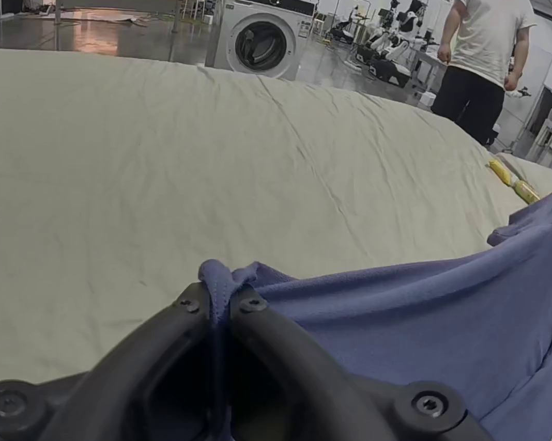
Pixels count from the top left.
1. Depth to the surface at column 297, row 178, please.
I'd say 46.5 centimetres.
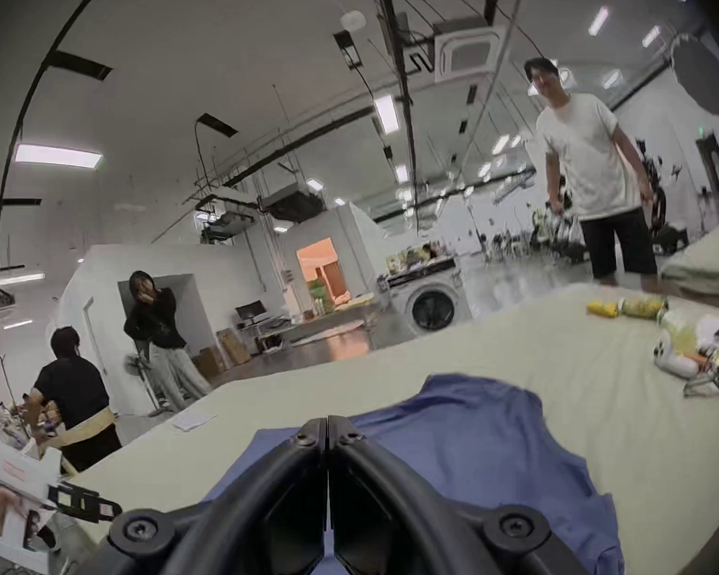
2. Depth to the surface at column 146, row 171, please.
I'd say 477.4 centimetres.
